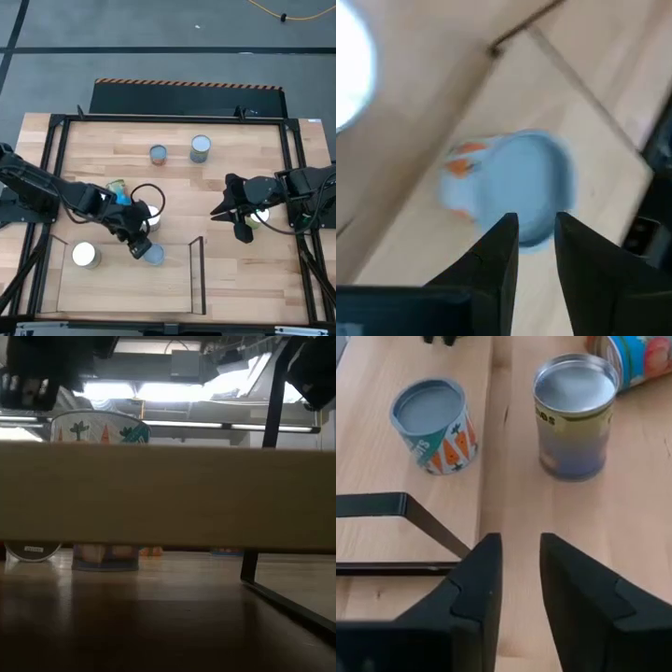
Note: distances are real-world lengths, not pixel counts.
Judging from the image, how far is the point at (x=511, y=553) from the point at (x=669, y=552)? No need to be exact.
13 cm.
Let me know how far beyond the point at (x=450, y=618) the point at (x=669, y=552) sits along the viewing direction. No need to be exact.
24 cm.
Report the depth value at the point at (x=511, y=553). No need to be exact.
32 cm.
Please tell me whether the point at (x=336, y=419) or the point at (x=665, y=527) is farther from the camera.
The point at (x=336, y=419).
